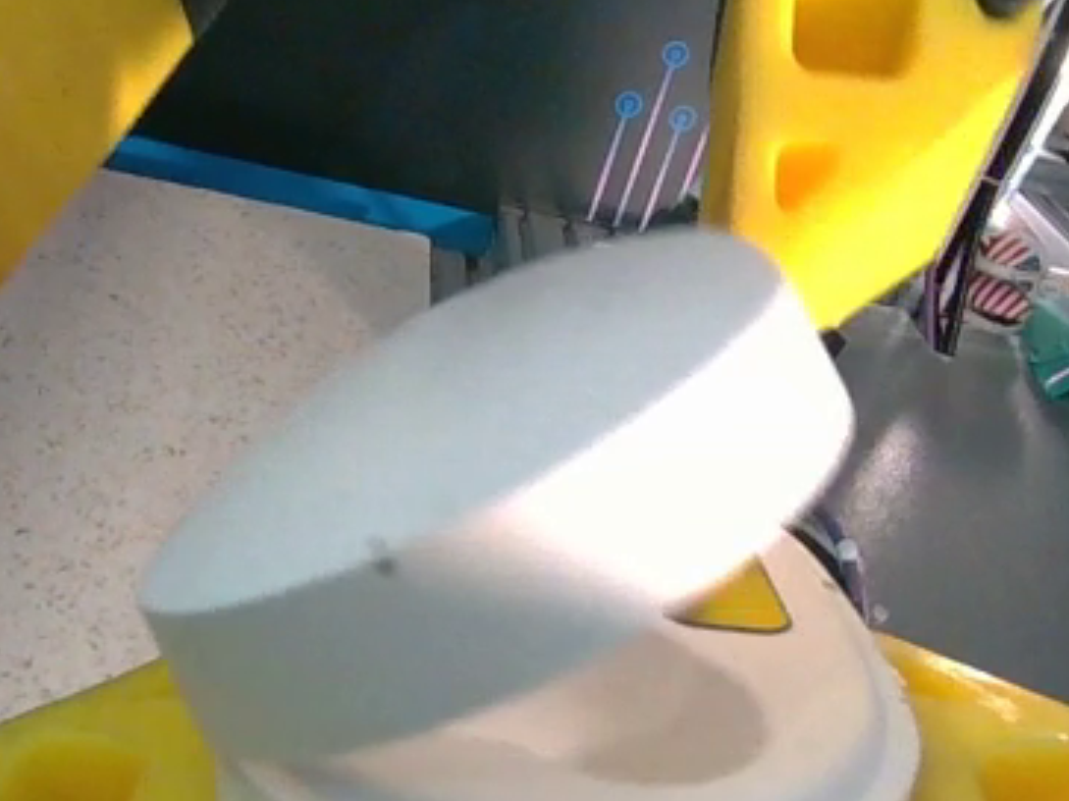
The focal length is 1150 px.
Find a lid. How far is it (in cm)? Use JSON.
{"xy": [608, 422], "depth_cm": 5.3}
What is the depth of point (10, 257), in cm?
11.1
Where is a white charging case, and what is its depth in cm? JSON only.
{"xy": [502, 775], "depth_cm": 5.6}
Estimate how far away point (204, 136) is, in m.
0.71
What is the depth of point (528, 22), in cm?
69.4
